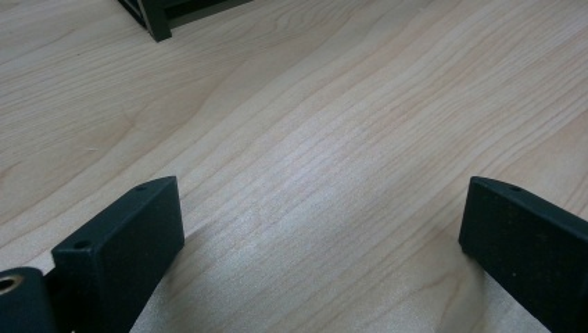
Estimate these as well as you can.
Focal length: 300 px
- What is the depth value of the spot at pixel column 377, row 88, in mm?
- about 158 mm
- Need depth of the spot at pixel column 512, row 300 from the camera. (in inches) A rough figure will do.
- about 3 in
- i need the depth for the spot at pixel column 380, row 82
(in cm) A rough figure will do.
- about 16 cm
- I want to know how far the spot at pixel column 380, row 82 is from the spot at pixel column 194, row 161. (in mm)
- about 104 mm
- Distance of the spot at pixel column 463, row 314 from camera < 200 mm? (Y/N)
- Y
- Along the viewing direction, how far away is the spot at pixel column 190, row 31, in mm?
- about 193 mm
